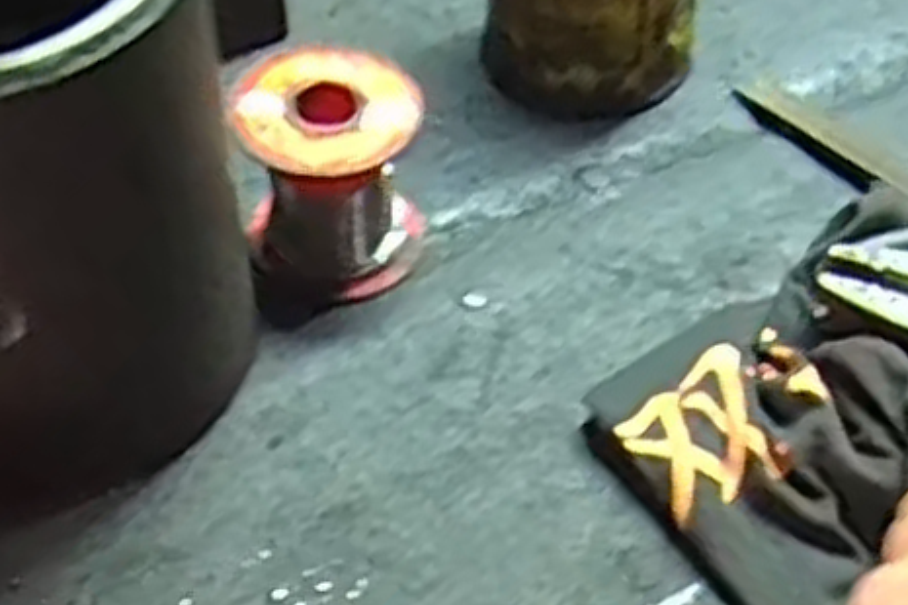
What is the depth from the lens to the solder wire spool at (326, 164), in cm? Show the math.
Edge pixels: (323, 46), (323, 311)
Real size across the line of sight ~ 7.8 cm
Size in pixels = 311 - 46 = 265 px
Focal length ~ 1370 px
Distance = focal length * real size / size in pixels = 1370 * 7.8 / 265 = 40.3 cm
